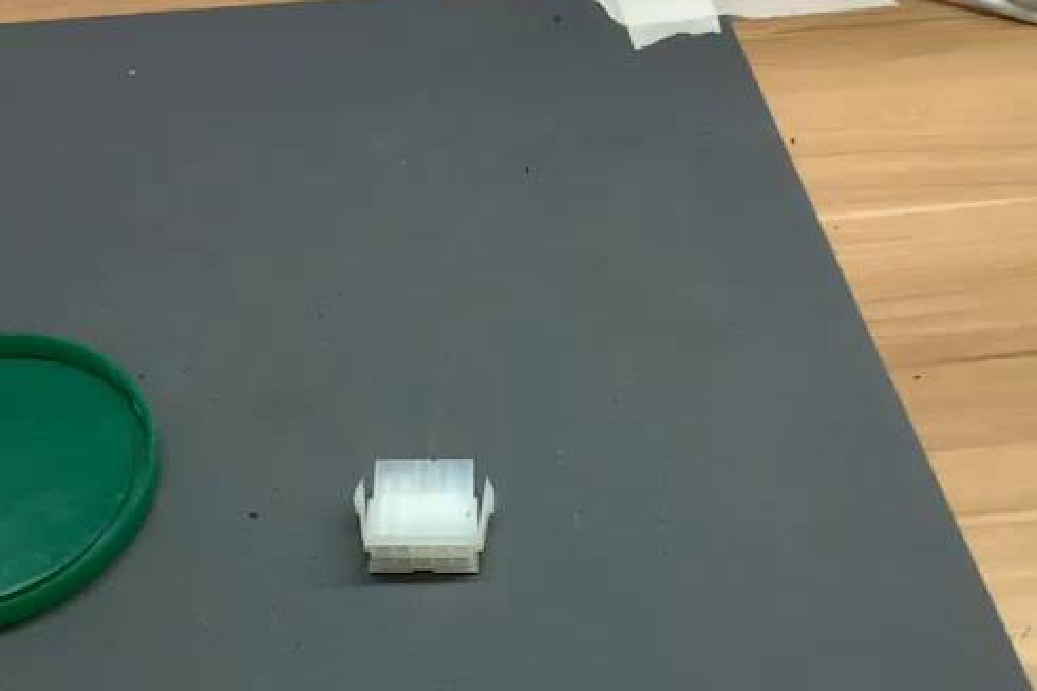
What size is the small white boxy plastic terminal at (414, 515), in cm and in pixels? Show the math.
Actual span ≈ 3.1 cm
Opposite edges: (357, 515), (491, 515)
Apparent span = 491 - 357 = 134 px
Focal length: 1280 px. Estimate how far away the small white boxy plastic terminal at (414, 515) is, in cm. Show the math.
Depth = focal length × actual span / apparent span = 1280 × 3.1 / 134 = 29.6 cm
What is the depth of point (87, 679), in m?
0.276
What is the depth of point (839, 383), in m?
0.319
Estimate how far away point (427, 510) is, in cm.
28.3
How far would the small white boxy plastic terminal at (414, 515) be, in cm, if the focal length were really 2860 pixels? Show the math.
Depth = focal length × actual span / apparent span = 2860 × 3.1 / 134 = 66.2 cm
